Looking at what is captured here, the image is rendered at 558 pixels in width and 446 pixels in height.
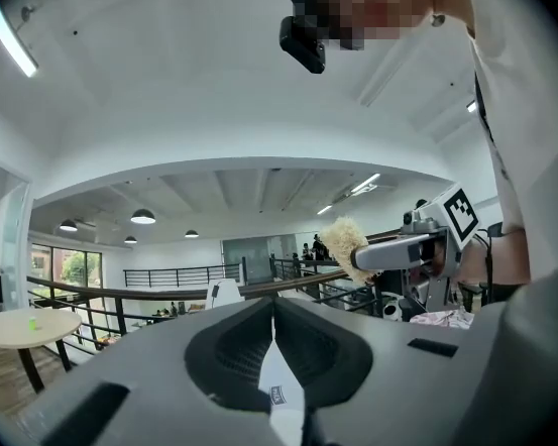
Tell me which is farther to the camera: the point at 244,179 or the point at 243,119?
the point at 244,179

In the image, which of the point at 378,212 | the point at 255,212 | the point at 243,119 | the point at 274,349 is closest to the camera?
the point at 274,349

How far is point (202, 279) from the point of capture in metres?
5.431

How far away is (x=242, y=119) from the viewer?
1.446m

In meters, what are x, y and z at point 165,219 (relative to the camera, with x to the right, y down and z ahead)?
(-4.557, -0.150, 5.290)

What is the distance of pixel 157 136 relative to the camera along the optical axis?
1.203 m

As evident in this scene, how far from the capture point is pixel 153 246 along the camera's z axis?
5040mm

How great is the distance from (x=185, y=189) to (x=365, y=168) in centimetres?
462.5

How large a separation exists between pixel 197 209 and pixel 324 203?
197.95 inches

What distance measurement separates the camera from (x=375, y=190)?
4.977 meters

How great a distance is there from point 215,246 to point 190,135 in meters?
5.108

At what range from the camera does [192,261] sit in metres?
5.426

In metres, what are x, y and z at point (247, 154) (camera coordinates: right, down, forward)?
(-0.291, -0.645, 1.352)

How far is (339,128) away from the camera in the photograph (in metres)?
1.748

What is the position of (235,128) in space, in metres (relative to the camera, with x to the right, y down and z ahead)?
(-0.442, -0.983, 1.401)

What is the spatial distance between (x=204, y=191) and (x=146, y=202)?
1.966 meters

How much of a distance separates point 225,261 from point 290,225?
3052mm

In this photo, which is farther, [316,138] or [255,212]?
[255,212]

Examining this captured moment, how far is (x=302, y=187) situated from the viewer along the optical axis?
5.051 meters

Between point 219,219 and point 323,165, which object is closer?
point 323,165

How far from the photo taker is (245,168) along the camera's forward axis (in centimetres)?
149.0

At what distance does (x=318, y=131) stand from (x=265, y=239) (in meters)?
5.100

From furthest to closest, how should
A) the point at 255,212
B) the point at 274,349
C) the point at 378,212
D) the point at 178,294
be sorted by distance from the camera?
the point at 255,212, the point at 378,212, the point at 178,294, the point at 274,349
